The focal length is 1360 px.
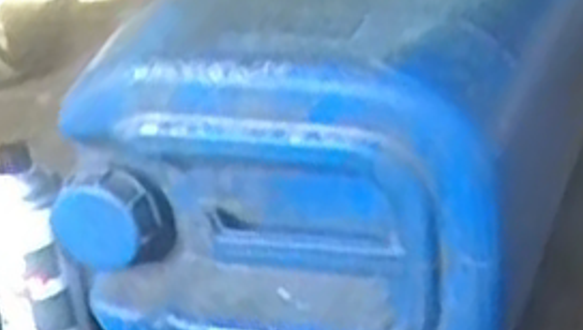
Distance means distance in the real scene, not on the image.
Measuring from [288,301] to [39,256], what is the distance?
0.17 metres

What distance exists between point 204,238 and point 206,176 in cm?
4.2

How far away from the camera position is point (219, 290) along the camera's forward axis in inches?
34.69

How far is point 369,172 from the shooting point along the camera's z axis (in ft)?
2.57

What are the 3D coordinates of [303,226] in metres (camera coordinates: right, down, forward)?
(0.007, 0.038, 0.840)

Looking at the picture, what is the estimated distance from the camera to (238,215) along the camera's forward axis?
2.826 ft

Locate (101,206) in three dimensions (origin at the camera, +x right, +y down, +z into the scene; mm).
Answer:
(-118, 26, 852)

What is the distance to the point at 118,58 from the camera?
83.1 cm

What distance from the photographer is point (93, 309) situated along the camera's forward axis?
91.8cm

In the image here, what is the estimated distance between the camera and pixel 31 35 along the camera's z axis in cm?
138.2

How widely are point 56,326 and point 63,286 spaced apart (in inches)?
1.19

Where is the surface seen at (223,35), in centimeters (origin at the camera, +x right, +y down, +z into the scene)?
(-4.0, -7.7, 81.2)

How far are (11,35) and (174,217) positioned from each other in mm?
560

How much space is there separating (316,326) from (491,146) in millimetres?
160

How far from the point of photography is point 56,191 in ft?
2.92

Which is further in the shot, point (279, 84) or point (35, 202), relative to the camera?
point (35, 202)

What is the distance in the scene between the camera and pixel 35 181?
89.3 centimetres

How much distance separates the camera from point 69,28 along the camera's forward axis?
1408mm

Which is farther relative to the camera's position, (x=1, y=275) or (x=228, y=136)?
(x=1, y=275)

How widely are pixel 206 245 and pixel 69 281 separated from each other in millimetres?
105

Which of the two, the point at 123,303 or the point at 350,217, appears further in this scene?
the point at 123,303
